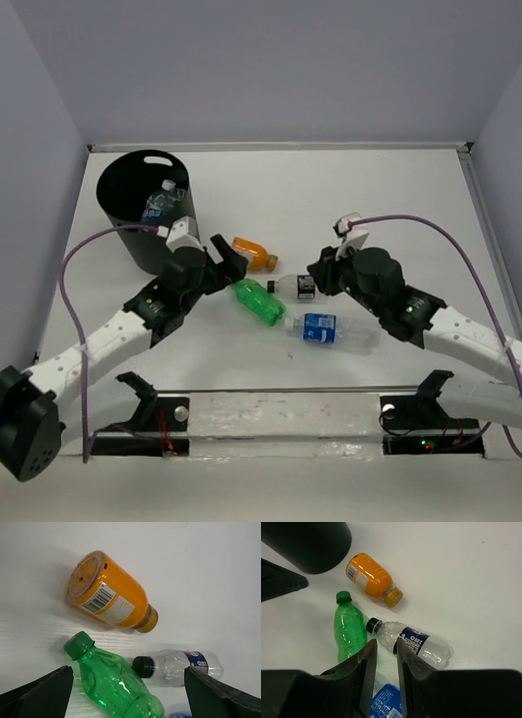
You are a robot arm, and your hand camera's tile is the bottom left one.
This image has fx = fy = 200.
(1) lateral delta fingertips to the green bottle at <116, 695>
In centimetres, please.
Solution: left 1.6 cm
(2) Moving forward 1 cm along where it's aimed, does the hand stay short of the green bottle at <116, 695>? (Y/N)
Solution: Y
